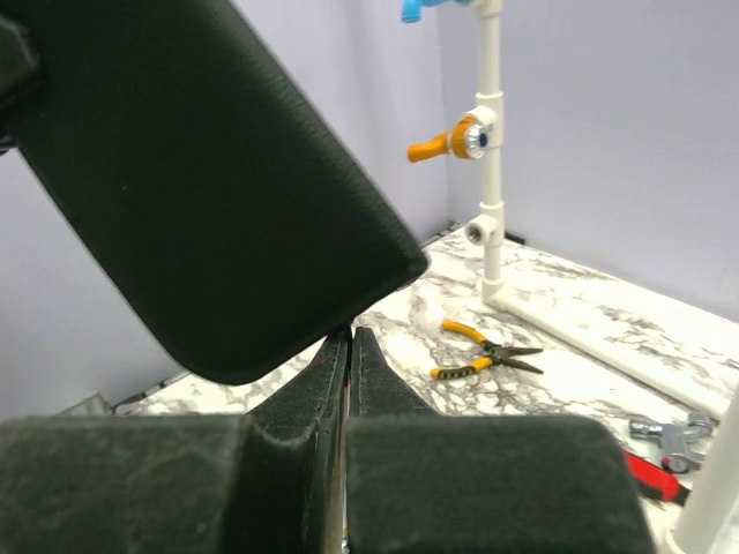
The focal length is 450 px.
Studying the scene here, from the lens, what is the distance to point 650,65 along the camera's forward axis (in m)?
0.586

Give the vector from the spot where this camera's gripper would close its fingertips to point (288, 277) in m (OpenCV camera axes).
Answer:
(-0.017, -0.020, -0.027)

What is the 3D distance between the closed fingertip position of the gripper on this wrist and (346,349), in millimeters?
27

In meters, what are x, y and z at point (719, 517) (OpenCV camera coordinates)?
(0.251, 0.172, 0.325)

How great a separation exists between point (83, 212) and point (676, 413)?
61.4cm

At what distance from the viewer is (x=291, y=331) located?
12.9 centimetres

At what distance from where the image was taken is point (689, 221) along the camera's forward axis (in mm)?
632

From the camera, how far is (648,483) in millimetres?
444

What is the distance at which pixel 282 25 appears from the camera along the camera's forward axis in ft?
2.100

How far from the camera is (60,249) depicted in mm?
574

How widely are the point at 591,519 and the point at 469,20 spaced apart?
87.2cm

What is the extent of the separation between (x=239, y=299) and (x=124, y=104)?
6.1 cm

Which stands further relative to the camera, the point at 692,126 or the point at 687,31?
the point at 692,126

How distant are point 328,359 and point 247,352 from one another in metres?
0.036

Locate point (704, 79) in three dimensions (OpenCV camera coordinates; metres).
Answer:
(0.407, -0.246, 0.549)

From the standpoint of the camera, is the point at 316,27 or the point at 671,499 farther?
the point at 316,27

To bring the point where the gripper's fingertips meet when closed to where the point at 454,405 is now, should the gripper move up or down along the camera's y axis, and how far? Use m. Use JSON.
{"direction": "down", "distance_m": 0.141}

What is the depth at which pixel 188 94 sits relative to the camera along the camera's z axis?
114 mm

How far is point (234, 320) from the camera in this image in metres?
0.132

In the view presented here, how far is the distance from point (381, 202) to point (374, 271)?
0.017 meters

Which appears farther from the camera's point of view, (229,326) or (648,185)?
(648,185)

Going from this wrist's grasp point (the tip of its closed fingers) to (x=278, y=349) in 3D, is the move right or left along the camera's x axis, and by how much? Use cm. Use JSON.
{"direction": "left", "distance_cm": 2.1}

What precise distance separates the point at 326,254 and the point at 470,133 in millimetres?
409

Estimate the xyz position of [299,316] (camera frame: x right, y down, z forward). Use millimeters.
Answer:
(-20, 10, 126)

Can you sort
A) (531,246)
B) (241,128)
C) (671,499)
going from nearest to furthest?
(241,128)
(671,499)
(531,246)

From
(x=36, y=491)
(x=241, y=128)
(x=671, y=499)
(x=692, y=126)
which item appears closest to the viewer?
(x=36, y=491)

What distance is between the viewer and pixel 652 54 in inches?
22.82
